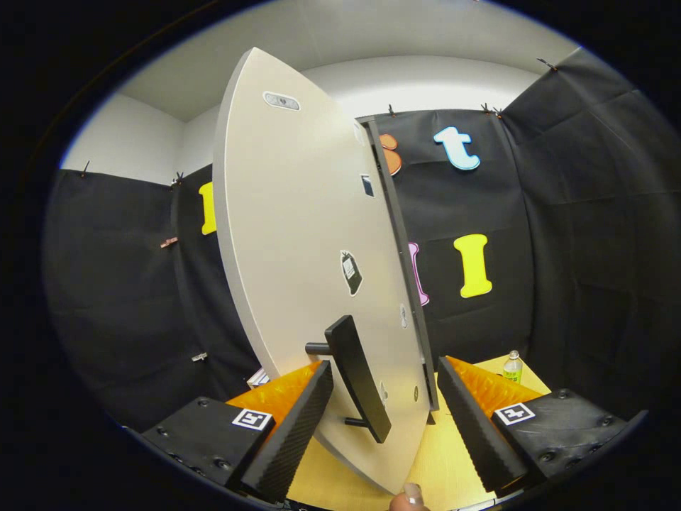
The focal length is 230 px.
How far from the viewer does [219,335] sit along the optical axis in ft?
3.389

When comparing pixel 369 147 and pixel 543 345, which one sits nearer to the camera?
pixel 369 147

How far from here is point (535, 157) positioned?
2.141ft

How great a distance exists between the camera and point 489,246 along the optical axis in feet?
2.736

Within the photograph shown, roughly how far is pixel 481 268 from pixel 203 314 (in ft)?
4.469

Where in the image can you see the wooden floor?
(444, 468)

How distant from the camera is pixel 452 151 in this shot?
845 millimetres

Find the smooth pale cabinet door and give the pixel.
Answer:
(291, 241)

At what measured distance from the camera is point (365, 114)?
95.8 centimetres

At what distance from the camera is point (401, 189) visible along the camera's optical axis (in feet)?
2.957

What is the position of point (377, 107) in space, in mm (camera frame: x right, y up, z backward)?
(141, 866, -946)

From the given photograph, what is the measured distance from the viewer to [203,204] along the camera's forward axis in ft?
3.480

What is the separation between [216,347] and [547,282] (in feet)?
5.462

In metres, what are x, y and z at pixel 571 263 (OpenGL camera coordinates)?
(0.896, -0.024, -0.575)

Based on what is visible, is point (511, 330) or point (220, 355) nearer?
point (511, 330)

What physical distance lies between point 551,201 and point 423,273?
0.676 m

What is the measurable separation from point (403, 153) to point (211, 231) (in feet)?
3.263

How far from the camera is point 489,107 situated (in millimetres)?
785

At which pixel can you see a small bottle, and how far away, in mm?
[512, 366], 445 mm

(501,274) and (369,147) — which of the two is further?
(501,274)
